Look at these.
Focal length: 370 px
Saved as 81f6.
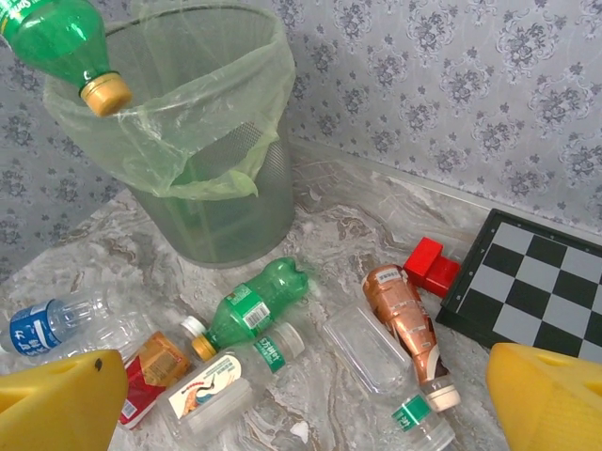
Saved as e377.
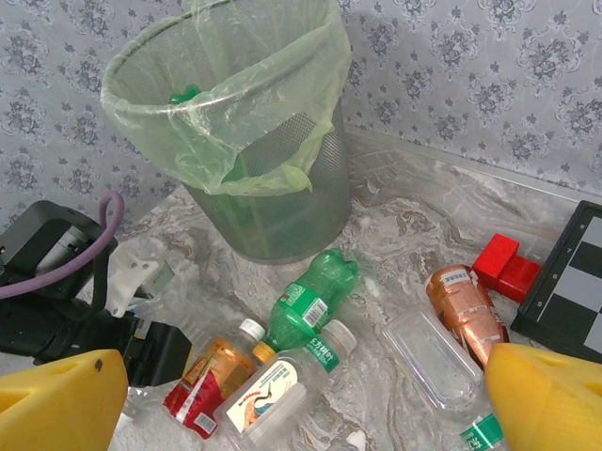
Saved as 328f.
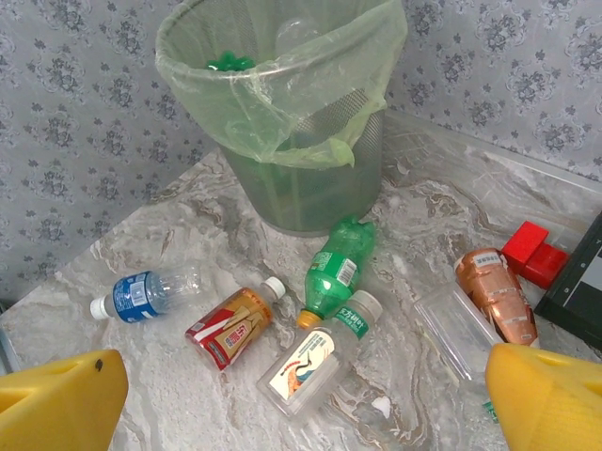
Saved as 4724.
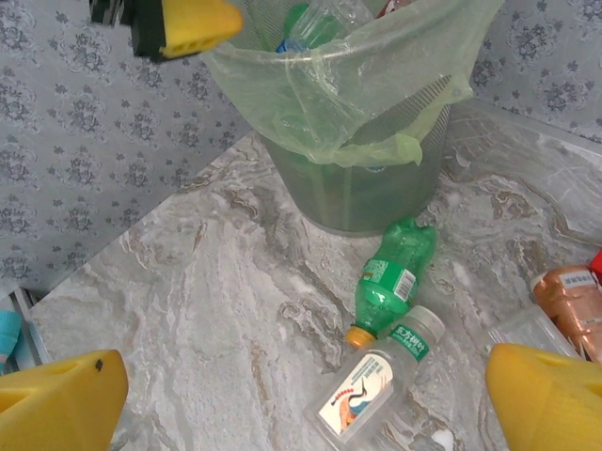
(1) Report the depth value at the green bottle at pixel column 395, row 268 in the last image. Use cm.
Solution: 39.3
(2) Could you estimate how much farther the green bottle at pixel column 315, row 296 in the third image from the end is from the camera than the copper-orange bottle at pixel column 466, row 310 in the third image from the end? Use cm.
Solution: 5.6
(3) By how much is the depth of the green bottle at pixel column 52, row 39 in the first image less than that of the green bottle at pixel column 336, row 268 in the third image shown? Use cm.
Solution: 22.3
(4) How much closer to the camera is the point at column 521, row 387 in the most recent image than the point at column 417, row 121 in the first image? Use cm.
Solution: 50.0
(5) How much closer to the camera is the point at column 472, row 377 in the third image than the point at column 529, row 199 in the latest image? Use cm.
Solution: 11.9
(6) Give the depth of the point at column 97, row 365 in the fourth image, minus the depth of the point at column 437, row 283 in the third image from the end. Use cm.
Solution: -31.3
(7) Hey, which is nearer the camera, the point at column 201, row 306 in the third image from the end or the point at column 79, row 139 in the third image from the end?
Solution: point at column 201, row 306 in the third image from the end
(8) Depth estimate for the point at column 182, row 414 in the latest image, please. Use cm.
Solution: 41.8
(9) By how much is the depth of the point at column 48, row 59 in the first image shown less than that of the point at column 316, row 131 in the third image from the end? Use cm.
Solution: 13.5
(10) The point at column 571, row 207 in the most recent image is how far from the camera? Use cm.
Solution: 44.9
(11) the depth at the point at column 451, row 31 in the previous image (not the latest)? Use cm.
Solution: 53.7
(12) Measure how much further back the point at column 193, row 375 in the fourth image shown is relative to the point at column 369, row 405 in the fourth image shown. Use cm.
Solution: 11.5
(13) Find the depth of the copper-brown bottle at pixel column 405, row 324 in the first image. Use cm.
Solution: 40.4
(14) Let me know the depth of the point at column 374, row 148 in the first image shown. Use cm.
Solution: 67.3
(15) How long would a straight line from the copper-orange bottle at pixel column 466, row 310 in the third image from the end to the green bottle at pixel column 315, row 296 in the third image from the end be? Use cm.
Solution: 16.1
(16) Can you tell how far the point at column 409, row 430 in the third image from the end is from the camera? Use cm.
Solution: 36.6
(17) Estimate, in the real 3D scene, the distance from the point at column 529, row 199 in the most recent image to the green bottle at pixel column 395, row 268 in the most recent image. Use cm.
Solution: 22.1
